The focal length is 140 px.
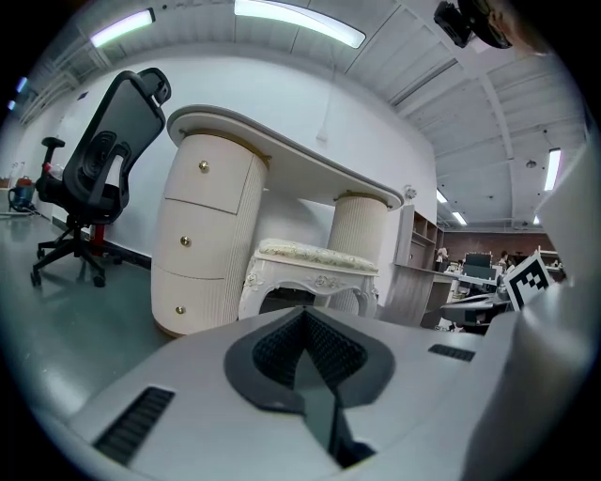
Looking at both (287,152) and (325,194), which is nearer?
(287,152)

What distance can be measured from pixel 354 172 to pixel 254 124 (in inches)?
14.57

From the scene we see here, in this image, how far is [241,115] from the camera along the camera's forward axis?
0.964ft

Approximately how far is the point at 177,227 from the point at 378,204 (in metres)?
0.76

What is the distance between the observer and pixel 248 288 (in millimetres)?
269

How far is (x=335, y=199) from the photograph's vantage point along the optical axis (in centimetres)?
73.6

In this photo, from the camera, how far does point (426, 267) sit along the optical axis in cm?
135.5

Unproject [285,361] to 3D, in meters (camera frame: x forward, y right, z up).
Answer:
(0.080, -0.011, -0.084)

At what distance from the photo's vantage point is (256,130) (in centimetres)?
33.7

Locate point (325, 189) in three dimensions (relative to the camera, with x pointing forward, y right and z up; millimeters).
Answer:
(641, 114, 236)

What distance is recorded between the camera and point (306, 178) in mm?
580

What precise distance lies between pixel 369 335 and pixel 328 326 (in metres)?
0.03

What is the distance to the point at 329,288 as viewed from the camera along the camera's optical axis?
0.33 meters

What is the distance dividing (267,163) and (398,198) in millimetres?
569

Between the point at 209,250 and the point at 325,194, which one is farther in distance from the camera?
the point at 325,194

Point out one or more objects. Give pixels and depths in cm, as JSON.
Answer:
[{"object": "stool", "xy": [315, 273], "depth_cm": 31.7}]

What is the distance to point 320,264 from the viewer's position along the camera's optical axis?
0.32 metres

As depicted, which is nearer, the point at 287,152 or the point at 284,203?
the point at 287,152
